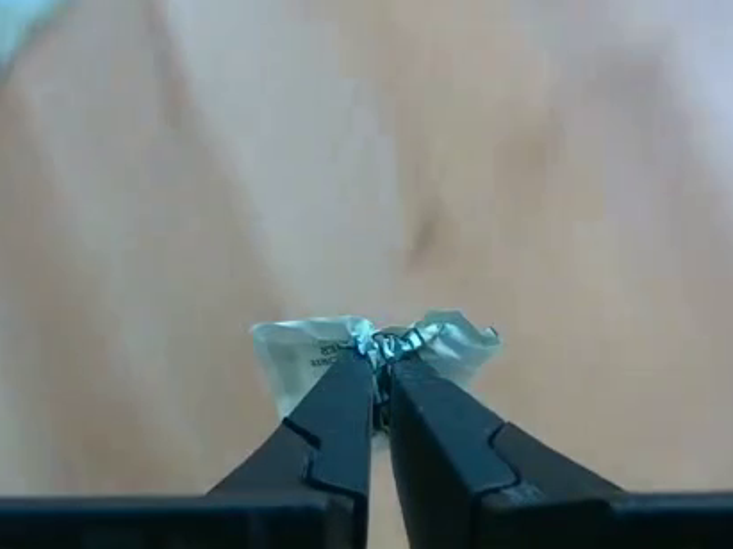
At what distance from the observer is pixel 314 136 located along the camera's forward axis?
15.4cm

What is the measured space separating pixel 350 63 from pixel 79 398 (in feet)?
0.365

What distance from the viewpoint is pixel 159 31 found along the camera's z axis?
151 millimetres

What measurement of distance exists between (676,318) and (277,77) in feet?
0.413

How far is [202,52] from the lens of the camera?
0.152 m

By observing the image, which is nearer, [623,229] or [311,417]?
[311,417]

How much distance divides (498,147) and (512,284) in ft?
0.123

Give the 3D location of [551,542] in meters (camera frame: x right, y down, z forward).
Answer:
(0.014, 0.020, 0.043)

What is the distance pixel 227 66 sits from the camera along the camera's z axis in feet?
0.500

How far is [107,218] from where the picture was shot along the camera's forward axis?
0.144 meters

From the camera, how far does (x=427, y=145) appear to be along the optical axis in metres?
0.158

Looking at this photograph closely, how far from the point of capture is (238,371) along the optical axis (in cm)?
14.4

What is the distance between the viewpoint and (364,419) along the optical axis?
0.254 ft

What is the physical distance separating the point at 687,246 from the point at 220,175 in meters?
0.129

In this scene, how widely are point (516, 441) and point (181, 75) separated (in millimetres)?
127

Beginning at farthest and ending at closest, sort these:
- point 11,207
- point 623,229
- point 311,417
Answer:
1. point 623,229
2. point 11,207
3. point 311,417

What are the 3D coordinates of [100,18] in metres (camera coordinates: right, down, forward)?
(-0.070, -0.067, 0.149)

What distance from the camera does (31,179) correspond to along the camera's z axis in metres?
0.142

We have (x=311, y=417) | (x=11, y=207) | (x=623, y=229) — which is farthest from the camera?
(x=623, y=229)

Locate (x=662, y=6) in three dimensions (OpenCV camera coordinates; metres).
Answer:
(0.085, -0.077, 0.172)

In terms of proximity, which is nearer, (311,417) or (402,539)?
(311,417)

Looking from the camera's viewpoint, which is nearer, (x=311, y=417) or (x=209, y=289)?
(x=311, y=417)

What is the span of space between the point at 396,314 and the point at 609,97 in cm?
8.6
